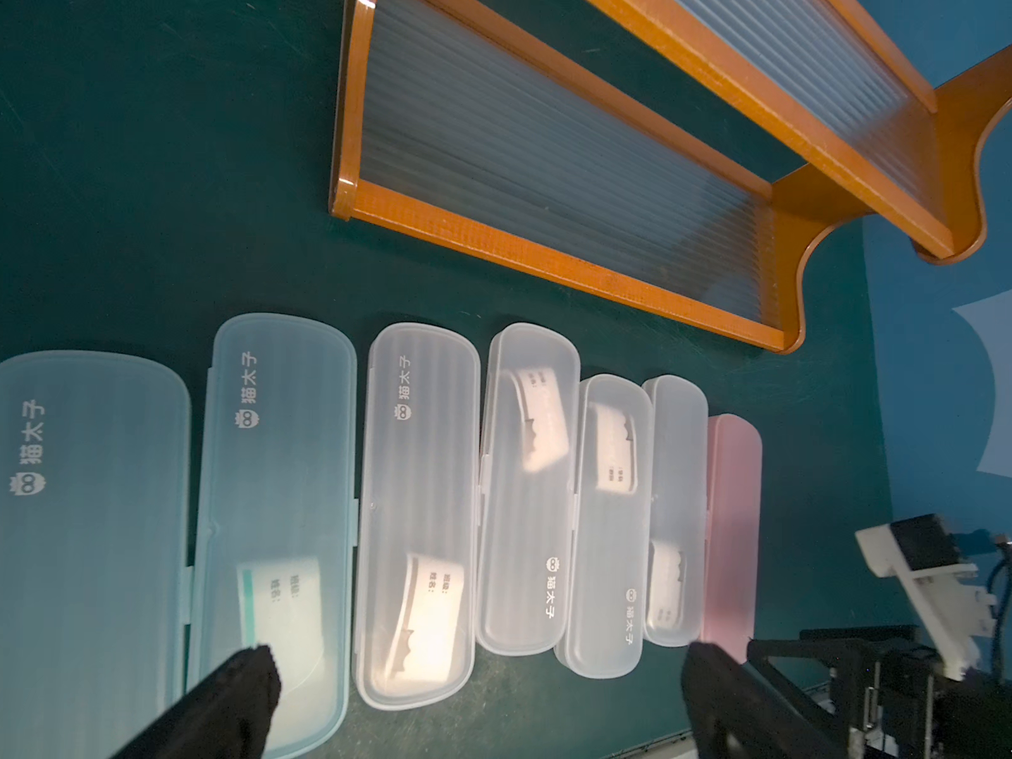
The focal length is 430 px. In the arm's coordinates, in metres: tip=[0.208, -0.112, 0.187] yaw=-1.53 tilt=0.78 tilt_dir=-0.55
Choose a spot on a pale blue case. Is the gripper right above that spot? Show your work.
Pale blue case: at (276, 494)
Spot straight below the gripper: (342, 540)
Error right in the picture: about -0.035 m
Error up in the picture: about 0.024 m
Picture right, in the arm's axes = (cos(yaw), sin(yaw)) = (cos(-1.53), sin(-1.53)) = (0.041, -0.999)
Picture up, in the arm's axes = (-sin(yaw), cos(yaw)) = (0.999, 0.041)
Move = error right * picture right + error up * picture up = -0.035 * (0.041, -0.999) + 0.024 * (0.999, 0.041) = (0.023, 0.036) m
Goal = tip + move = (0.208, -0.112) + (0.023, 0.036) = (0.231, -0.076) m
Distance to move = sqrt(0.023^2 + 0.036^2) = 0.043 m
Lined up (within 0.02 m)? 0.043 >= 0.02, so no
